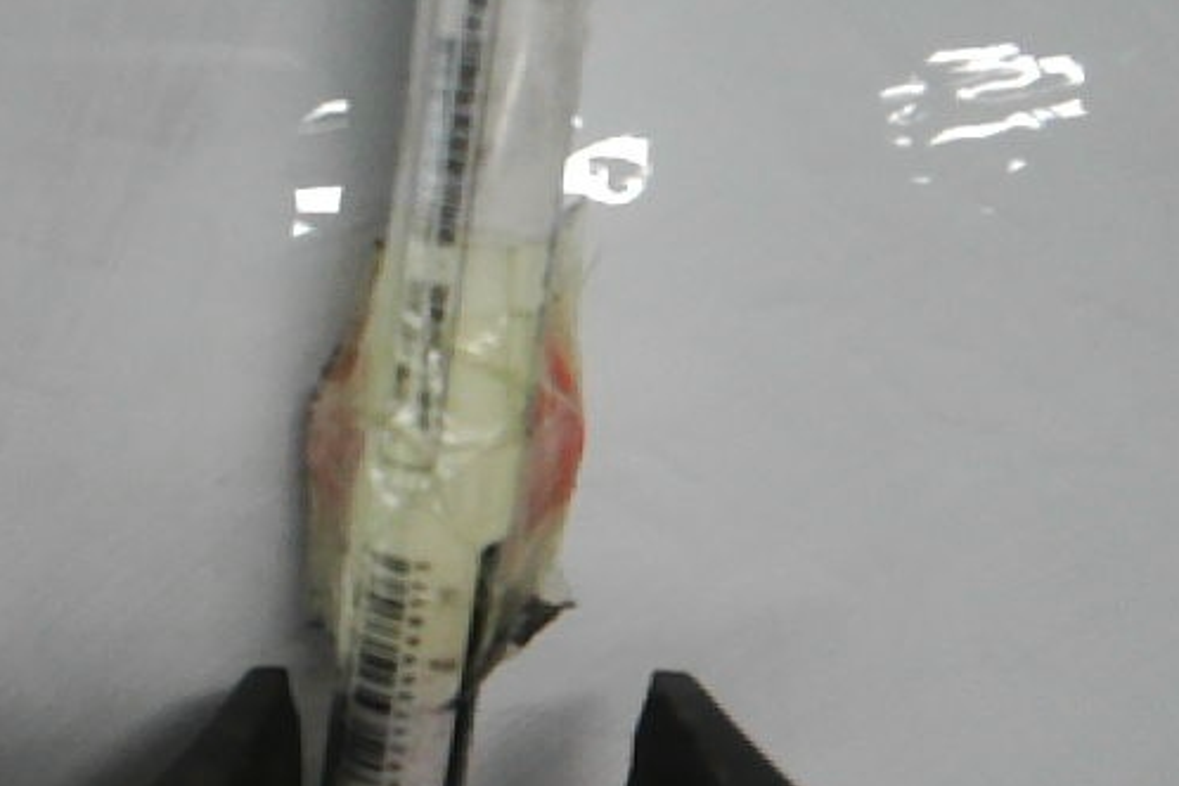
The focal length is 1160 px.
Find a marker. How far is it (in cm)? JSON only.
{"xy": [446, 415], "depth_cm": 10.2}
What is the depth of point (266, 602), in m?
0.130
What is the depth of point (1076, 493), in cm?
15.2
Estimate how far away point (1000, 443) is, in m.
0.147
